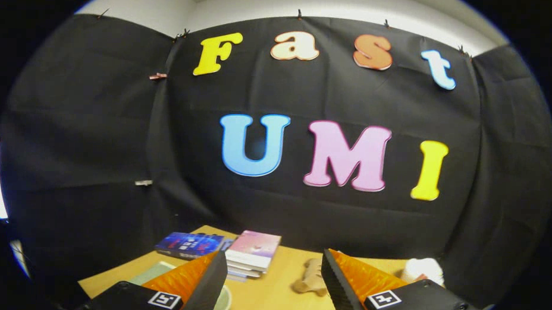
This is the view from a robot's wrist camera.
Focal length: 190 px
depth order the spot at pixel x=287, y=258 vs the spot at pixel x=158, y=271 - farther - The spot at pixel x=287, y=258
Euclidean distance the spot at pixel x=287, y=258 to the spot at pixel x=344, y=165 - 52 cm
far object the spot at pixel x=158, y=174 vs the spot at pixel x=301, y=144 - The spot at pixel x=158, y=174
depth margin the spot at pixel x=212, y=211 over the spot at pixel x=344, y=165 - 26 cm
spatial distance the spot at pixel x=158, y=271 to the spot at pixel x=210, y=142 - 80 cm
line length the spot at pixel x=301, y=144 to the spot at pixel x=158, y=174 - 91 cm
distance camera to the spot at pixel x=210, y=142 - 103 cm
